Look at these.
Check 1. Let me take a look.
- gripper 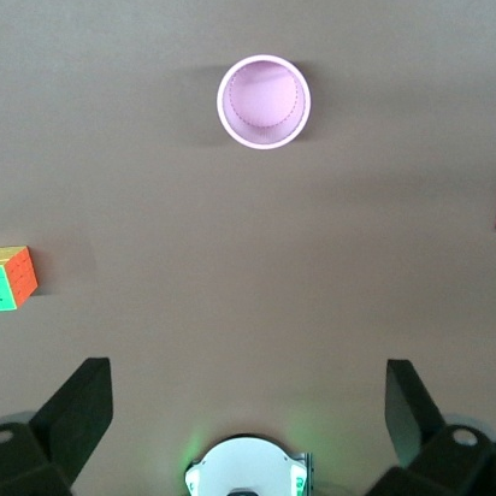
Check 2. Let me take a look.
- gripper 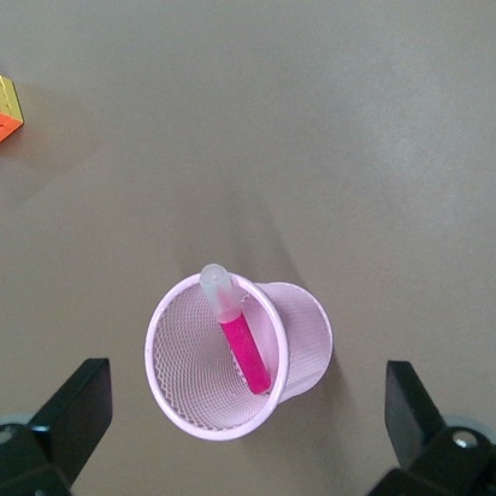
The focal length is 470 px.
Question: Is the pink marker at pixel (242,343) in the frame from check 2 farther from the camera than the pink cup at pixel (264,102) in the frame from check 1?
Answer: No

